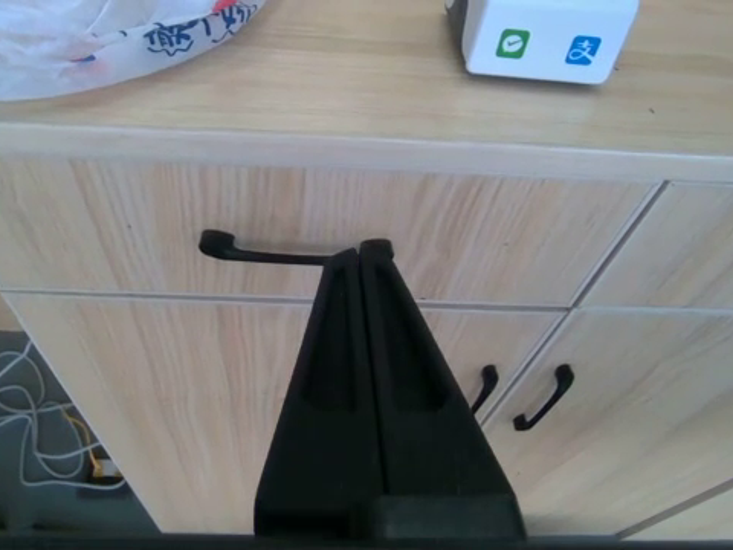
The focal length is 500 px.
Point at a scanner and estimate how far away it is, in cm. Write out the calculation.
Position in the image: (548, 35)
Edges: (457, 42), (623, 42)
Size in pixels = 623 - 457 = 166 px
Real size ≈ 9.9 cm
Depth = focal length × real size / size in pixels = 500 × 9.9 / 166 = 29.8 cm
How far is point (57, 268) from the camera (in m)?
0.345
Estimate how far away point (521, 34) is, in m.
0.304
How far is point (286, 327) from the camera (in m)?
0.410
